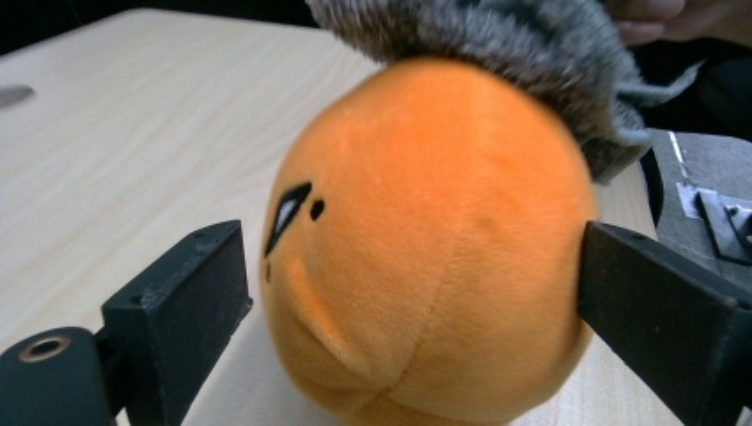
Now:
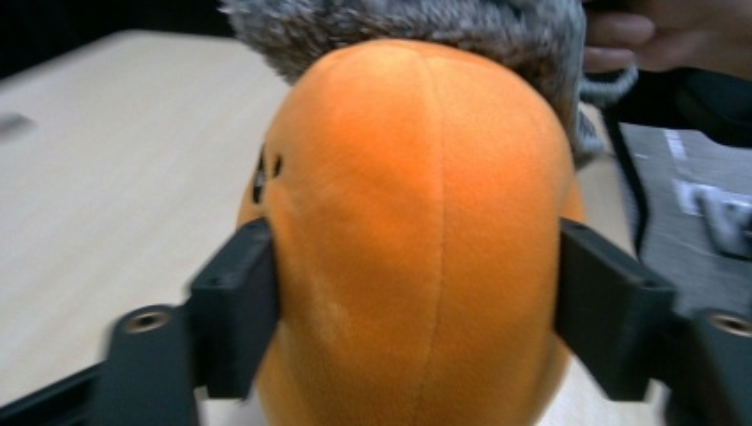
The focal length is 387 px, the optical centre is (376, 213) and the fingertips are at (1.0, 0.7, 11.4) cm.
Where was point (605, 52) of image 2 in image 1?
[636, 26]
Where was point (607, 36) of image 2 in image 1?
[639, 10]
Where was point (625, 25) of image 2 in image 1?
[657, 1]
